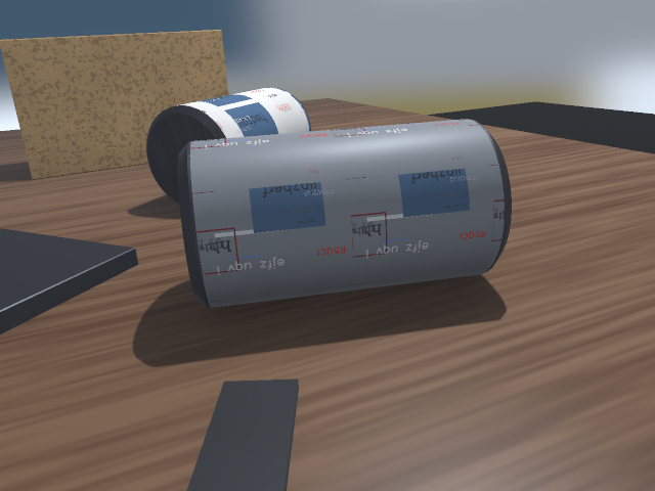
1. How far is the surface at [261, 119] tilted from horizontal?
57 deg.
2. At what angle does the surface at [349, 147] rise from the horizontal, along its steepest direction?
29 deg.
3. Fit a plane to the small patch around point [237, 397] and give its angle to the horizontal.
0 deg.
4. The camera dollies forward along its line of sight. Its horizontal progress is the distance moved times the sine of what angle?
70 deg.
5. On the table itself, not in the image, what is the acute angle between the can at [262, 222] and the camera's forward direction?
81 deg.
